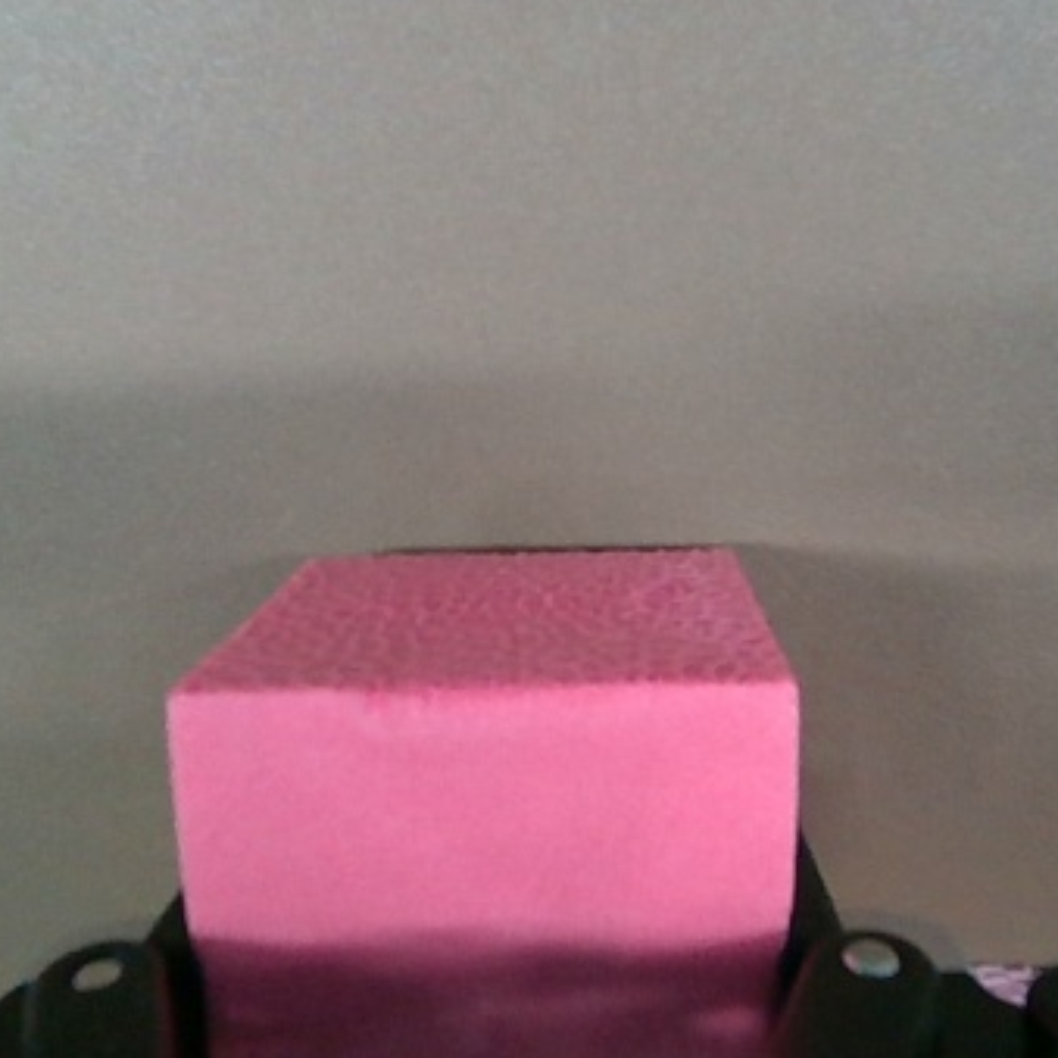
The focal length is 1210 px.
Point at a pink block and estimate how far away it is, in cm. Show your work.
Position in the image: (488, 788)
Edge pixels: (182, 844), (794, 844)
Apparent size = 794 - 182 = 612 px
Real size ≈ 5.8 cm
Distance from the camera = focal length · real size / apparent size = 1210 · 5.8 / 612 = 11.5 cm
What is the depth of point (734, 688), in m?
0.11
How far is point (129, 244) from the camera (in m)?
0.18
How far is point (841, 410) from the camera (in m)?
0.18
